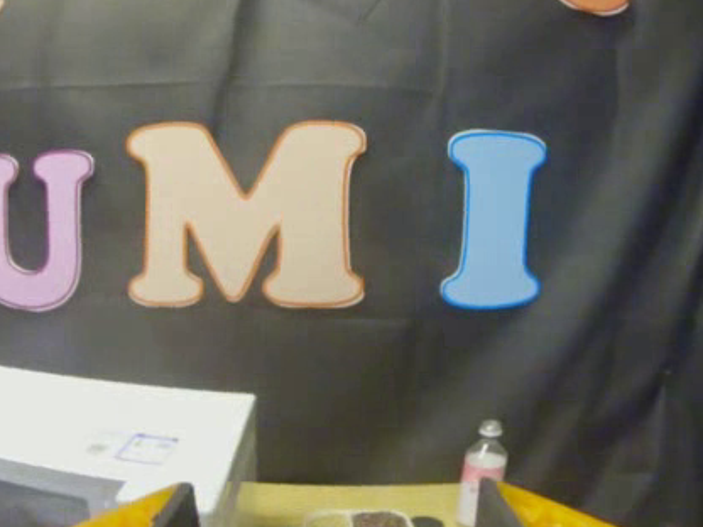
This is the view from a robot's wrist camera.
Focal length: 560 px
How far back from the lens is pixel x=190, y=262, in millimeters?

about 819 millimeters

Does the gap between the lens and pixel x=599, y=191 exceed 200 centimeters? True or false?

false

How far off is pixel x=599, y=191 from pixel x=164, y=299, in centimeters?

about 73.3 centimeters

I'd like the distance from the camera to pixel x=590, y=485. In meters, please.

about 0.892 meters

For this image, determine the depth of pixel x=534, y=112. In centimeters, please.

about 80.7 centimeters

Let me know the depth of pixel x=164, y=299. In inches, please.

about 32.4 inches

